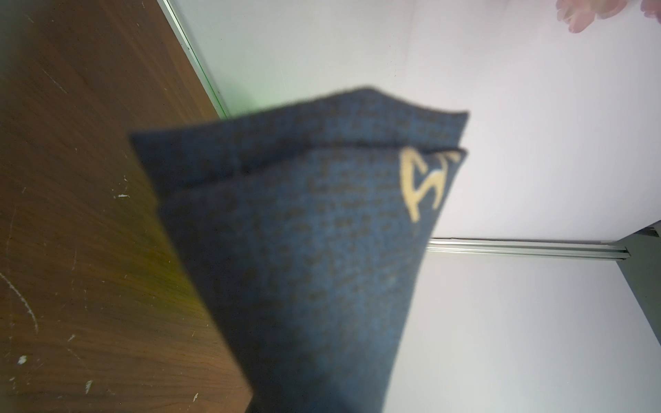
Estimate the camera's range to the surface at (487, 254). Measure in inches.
25.8 inches
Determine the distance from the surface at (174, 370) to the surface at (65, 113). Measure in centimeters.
27.9 centimeters
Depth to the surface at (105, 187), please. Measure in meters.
0.210 meters
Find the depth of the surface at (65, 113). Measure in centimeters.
18.1 centimeters
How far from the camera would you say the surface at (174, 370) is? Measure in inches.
11.4 inches
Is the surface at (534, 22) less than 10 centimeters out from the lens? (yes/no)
no
